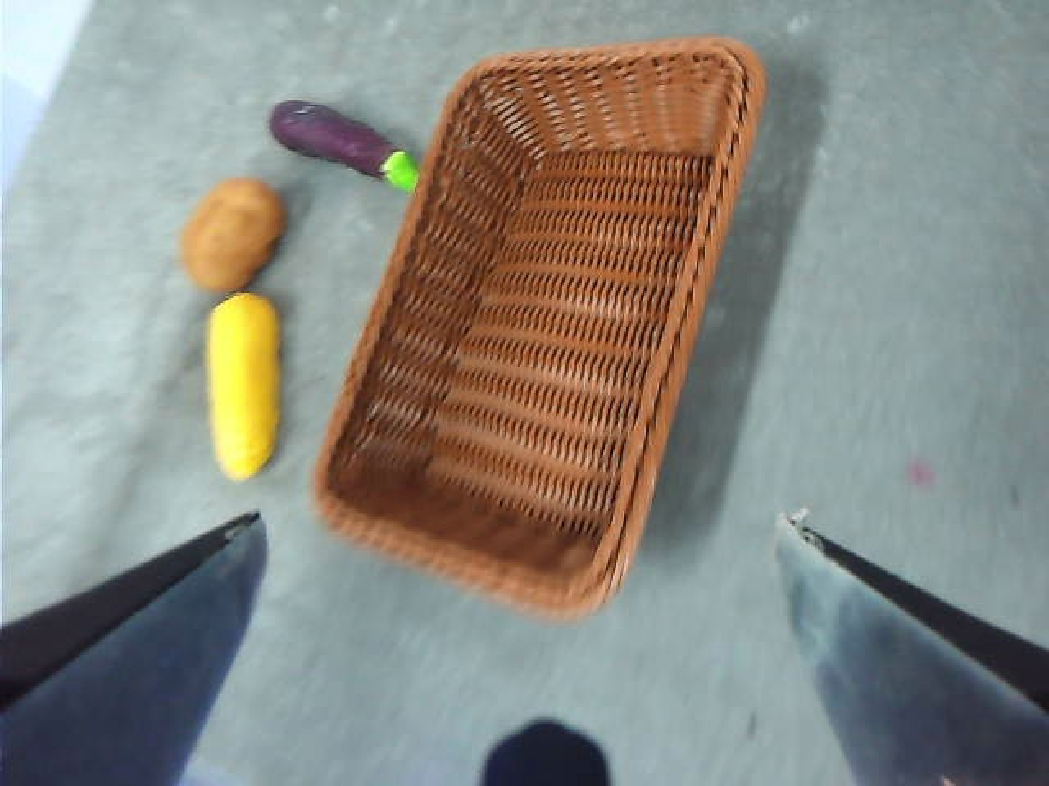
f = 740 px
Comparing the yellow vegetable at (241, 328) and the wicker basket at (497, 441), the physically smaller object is the yellow vegetable.
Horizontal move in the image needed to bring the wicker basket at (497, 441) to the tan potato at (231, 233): left.
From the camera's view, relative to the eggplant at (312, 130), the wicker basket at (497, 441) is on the right.
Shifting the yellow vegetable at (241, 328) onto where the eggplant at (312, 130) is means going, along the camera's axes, 3.9 cm to the right, 14.5 cm up and 2.9 cm forward.
